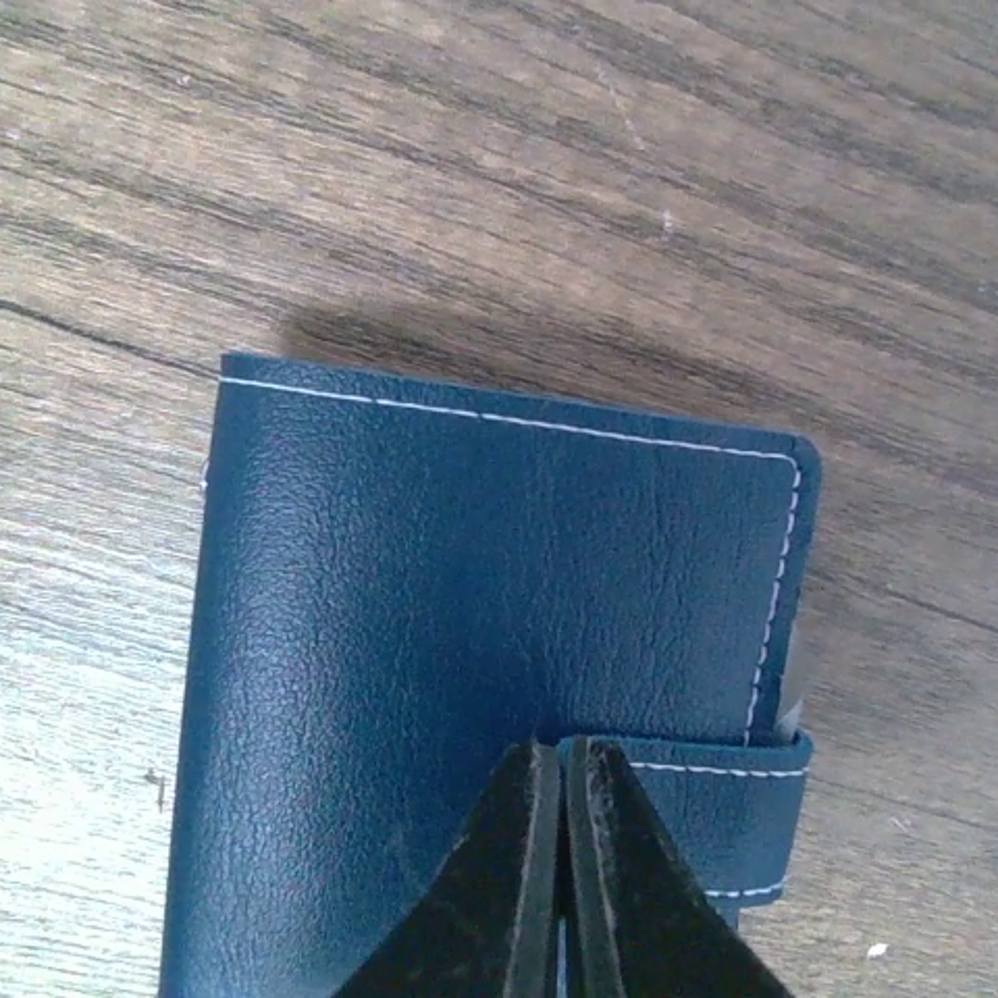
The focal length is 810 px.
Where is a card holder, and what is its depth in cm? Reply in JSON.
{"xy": [470, 601], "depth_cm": 9.8}
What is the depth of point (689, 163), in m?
0.113
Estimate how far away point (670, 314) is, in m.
0.115
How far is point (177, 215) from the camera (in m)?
0.107
